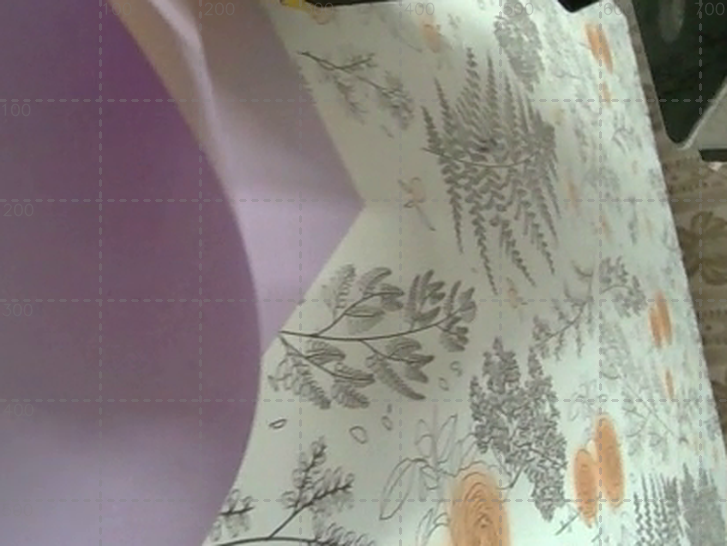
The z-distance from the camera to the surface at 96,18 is 0.115 m.
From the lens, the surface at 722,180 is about 0.657 m away.
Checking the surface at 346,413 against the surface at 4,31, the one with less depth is the surface at 4,31.
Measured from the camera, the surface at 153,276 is 0.118 m away.
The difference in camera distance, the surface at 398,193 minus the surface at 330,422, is 0.047 m.
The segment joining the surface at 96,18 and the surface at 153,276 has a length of 0.047 m.
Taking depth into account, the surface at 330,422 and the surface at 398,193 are 0.075 m apart.
